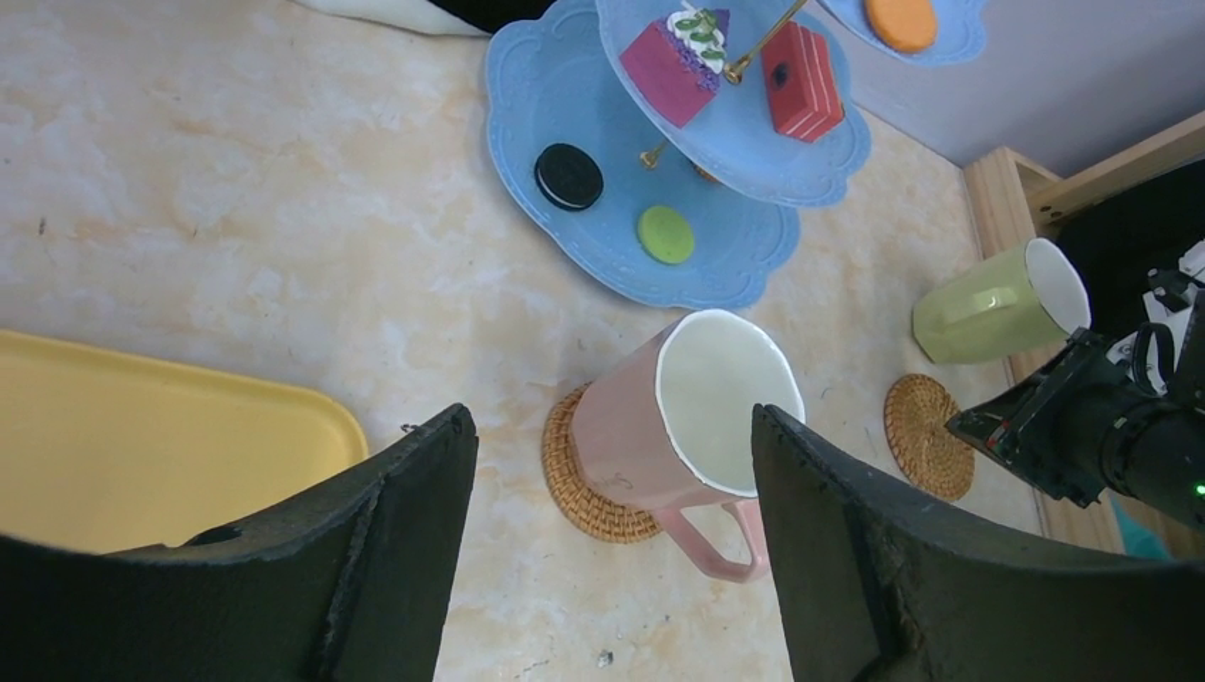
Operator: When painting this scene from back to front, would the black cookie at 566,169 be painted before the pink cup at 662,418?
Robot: yes
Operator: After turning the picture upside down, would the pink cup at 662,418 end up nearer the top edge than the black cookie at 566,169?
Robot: yes
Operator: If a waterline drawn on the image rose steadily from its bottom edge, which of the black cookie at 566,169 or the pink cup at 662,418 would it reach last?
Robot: the black cookie
